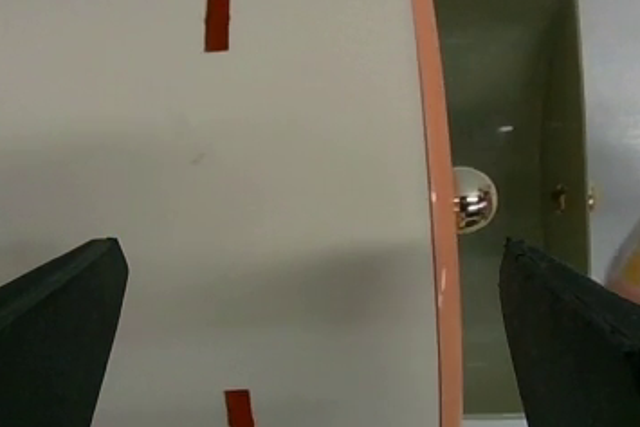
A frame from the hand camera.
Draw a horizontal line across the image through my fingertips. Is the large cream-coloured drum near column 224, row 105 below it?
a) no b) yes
a
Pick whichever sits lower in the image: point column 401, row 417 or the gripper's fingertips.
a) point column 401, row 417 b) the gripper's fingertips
a
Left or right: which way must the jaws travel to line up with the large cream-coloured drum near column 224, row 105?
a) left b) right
a
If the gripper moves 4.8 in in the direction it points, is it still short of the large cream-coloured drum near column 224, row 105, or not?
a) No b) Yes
a
